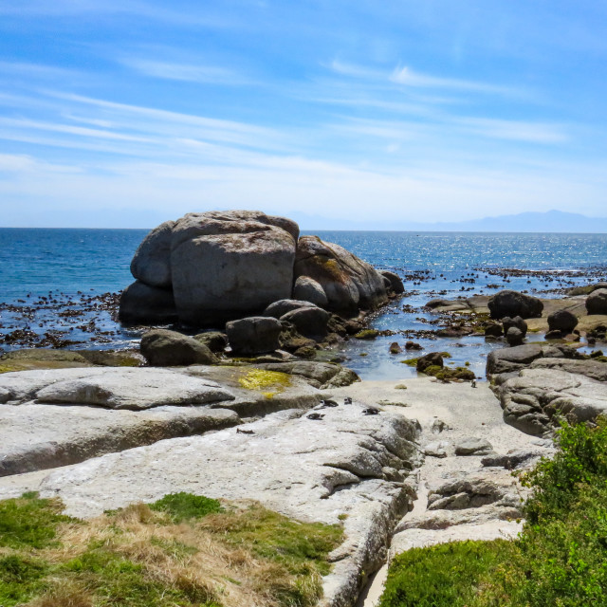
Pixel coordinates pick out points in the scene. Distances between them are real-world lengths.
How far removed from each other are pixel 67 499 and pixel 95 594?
3464 millimetres

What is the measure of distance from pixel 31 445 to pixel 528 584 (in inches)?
367

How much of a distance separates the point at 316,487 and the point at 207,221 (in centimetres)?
3182

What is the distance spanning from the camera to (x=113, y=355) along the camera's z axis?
89.4 feet

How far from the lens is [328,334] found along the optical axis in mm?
35281

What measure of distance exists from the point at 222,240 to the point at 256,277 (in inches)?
130

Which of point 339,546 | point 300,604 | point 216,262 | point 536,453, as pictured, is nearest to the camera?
point 300,604

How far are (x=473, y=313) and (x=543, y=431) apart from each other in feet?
98.9

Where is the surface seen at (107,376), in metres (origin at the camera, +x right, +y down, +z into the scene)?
(-5.03, 1.86, 15.51)

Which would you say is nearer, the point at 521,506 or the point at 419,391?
the point at 521,506

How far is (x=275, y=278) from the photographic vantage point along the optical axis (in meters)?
38.5

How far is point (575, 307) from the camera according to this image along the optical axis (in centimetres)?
4478

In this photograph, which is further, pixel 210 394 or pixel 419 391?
pixel 419 391

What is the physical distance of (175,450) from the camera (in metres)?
12.0

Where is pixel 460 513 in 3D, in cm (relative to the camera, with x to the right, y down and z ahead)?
(272, 365, 1048)

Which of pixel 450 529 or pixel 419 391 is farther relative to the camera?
pixel 419 391

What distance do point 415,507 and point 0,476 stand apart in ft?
25.2

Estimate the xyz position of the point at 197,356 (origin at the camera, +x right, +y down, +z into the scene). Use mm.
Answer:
(-4538, 2259, 25922)

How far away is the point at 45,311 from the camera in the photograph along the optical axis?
46031 millimetres

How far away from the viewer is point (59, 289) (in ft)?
199

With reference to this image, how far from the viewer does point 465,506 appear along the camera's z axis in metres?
11.1

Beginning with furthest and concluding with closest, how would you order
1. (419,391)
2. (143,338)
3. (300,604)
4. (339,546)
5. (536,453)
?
1. (143,338)
2. (419,391)
3. (536,453)
4. (339,546)
5. (300,604)

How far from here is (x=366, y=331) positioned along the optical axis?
37.0 m
